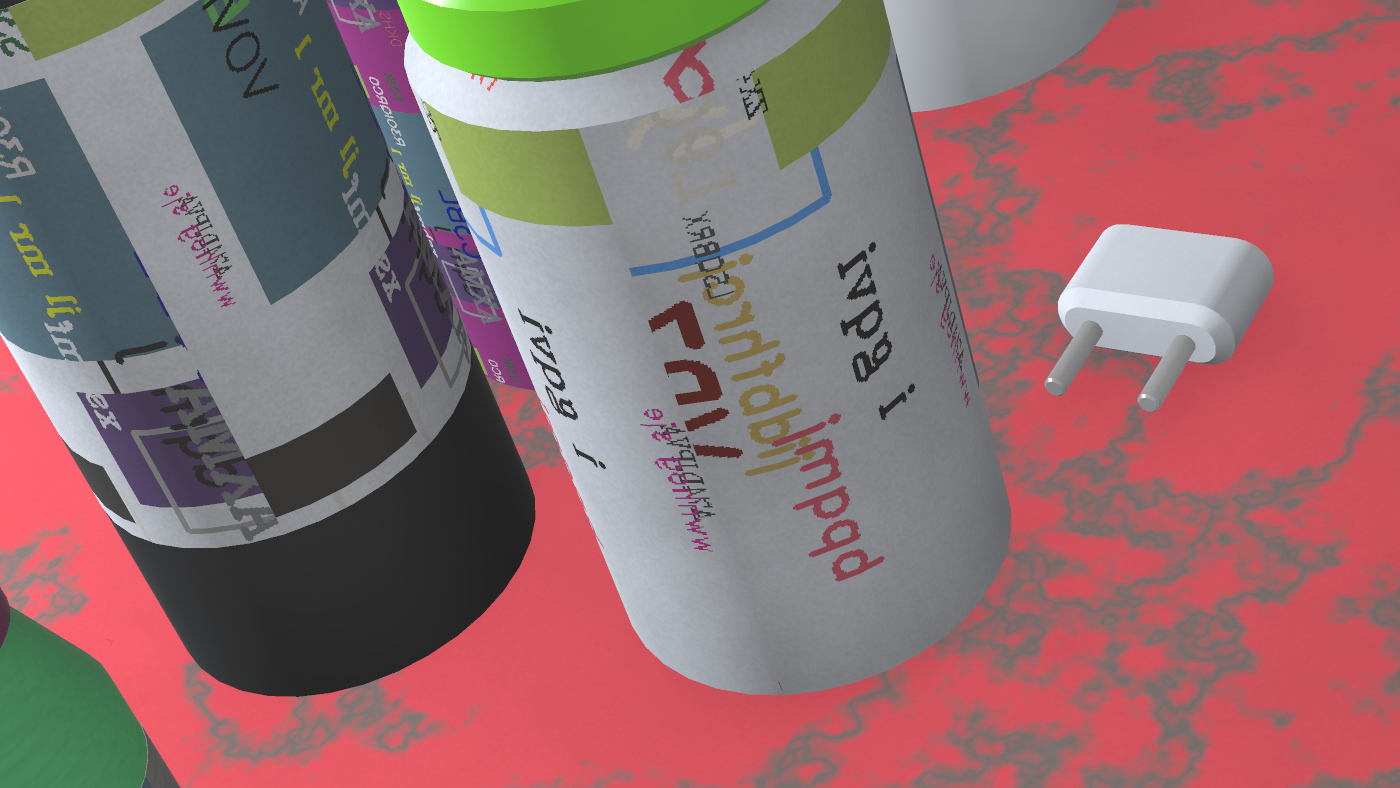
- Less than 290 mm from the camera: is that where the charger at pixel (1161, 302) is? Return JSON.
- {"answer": false}
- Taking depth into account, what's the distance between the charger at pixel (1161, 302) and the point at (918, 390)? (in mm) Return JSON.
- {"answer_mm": 85}
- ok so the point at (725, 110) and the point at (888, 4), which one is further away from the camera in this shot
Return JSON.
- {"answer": "point at (888, 4)"}
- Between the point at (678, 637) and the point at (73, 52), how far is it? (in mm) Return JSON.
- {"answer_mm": 139}
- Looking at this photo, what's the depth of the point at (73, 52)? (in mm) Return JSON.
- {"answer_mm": 346}
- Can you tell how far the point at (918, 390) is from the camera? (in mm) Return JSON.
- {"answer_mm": 366}
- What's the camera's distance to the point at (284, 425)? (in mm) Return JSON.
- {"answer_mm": 394}
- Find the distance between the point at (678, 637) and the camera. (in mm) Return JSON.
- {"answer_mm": 393}
